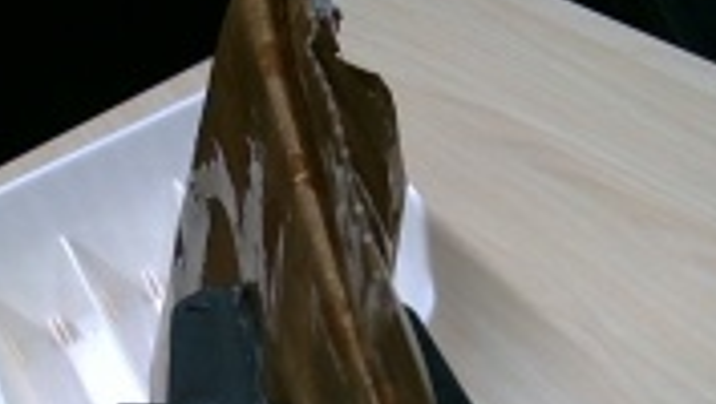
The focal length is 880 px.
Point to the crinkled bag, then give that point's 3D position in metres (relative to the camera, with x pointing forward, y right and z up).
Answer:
(313,212), at (0.078, -0.004, -0.001)

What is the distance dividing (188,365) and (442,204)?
1.240 ft

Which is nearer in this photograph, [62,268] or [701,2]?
[62,268]

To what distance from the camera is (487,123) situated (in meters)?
0.499

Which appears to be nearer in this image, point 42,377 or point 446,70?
point 42,377

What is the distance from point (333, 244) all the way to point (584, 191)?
1.273 feet

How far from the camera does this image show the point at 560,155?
471 millimetres

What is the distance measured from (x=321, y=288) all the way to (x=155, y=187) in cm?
33.3

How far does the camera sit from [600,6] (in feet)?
5.077

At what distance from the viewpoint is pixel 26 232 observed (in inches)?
14.59

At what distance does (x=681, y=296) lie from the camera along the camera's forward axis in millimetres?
393

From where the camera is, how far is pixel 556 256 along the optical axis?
0.420 m

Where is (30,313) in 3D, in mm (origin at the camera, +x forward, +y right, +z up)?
(393, -154, -52)

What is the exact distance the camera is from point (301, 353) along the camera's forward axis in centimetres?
7.8

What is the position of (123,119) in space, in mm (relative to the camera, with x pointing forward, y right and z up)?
(555, -151, 54)

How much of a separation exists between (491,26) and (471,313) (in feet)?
0.757

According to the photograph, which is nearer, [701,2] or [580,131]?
[580,131]

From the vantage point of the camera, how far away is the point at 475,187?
0.461 metres
